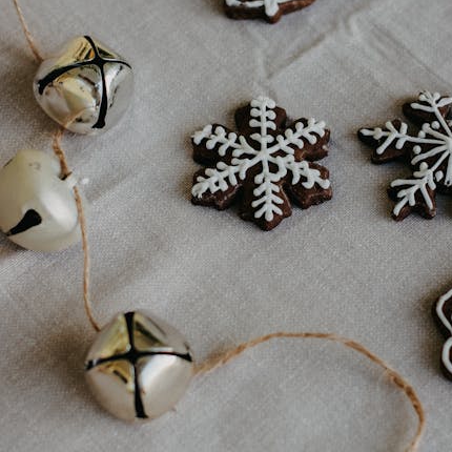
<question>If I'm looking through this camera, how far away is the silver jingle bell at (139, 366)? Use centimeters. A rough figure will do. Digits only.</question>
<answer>42</answer>
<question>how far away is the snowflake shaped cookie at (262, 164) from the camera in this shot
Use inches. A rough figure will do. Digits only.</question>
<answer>19</answer>
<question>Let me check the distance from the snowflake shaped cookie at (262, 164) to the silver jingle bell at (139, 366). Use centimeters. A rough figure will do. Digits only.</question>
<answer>10</answer>
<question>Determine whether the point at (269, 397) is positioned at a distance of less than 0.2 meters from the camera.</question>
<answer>nope</answer>
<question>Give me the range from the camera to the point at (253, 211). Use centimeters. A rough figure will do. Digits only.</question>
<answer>47</answer>
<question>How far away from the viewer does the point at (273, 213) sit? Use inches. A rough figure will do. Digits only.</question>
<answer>18</answer>
